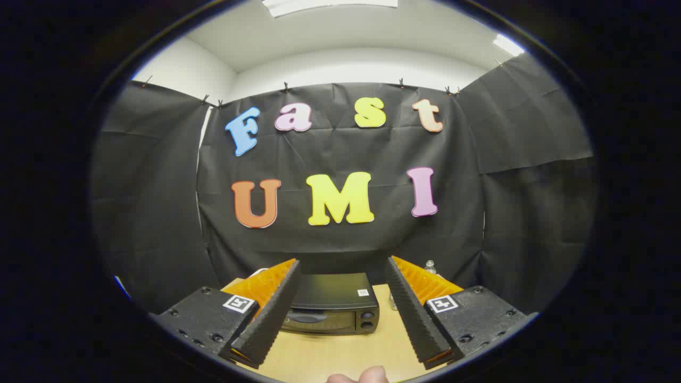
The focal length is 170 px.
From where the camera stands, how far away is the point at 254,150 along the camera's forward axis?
3.076ft

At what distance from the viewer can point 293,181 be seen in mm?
931

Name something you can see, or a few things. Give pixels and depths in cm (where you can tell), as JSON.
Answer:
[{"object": "black toaster oven", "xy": [332, 304], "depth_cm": 38.9}, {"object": "wooden table", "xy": [330, 354]}, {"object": "clear bottle", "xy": [430, 267]}]

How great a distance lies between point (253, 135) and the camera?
95.0cm

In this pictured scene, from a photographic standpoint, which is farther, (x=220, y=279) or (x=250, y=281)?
(x=220, y=279)

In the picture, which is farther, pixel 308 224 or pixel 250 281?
pixel 308 224

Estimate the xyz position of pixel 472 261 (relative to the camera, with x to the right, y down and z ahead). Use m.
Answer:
(0.881, 0.536, 0.843)

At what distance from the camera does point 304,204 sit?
3.018 ft

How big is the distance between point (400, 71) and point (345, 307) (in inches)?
68.90

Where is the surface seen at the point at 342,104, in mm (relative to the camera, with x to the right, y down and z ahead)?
(-20, -671, 979)

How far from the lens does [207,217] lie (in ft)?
2.74

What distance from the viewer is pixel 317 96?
983 millimetres

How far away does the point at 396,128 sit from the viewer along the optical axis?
3.188 feet

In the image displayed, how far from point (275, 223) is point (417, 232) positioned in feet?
2.67

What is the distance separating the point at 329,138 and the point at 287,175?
0.35 meters

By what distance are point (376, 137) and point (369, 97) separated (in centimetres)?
38.2

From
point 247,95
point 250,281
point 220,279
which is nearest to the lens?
point 250,281

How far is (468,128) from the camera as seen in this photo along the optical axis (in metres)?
0.92
